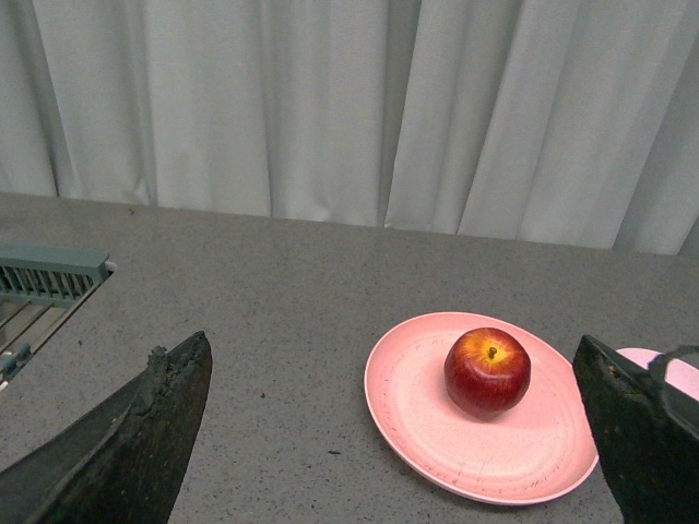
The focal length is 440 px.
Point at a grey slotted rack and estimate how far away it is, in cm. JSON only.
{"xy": [47, 281], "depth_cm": 64.6}
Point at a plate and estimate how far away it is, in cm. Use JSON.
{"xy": [525, 457], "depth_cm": 39.2}
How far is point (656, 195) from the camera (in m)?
0.695
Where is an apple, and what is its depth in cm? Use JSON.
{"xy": [486, 365], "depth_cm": 39.2}
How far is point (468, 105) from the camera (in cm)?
63.3
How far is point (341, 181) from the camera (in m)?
0.717
